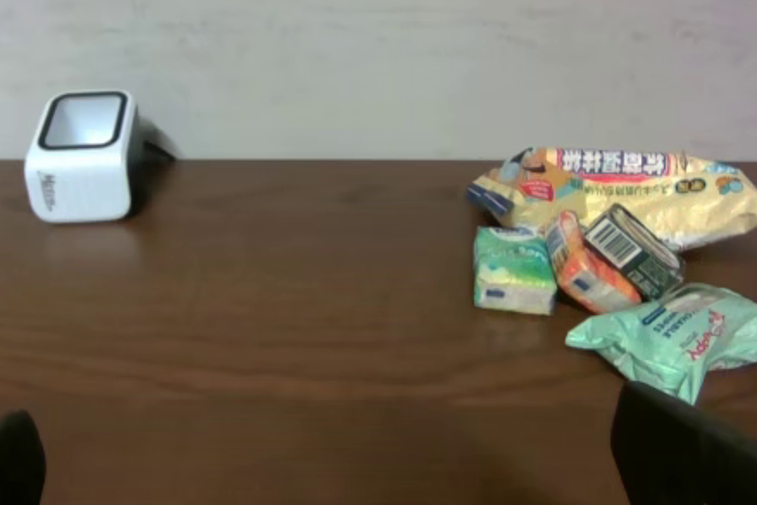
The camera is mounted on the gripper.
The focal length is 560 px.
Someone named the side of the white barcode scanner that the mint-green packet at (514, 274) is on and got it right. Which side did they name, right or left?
right

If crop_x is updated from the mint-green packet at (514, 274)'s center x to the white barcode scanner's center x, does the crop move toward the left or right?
left

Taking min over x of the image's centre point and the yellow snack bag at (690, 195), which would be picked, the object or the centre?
the centre

